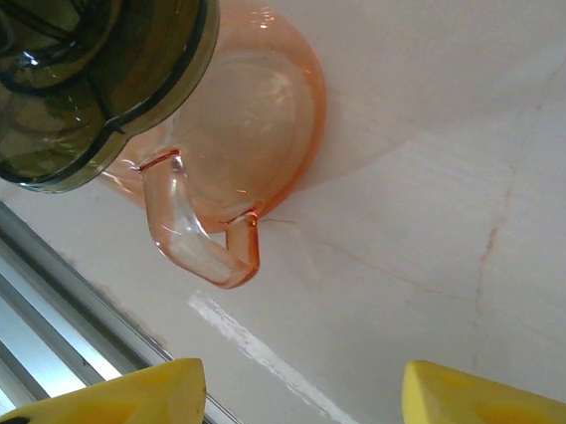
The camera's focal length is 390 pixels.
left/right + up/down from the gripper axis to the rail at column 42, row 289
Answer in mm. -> 149 mm left; 53 mm down
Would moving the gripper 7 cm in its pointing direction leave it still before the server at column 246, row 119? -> yes
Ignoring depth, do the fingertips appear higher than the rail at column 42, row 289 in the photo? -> no
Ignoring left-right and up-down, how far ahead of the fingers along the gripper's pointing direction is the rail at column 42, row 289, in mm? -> 114 mm
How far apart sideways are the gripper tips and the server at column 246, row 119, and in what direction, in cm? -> 2.7 cm left
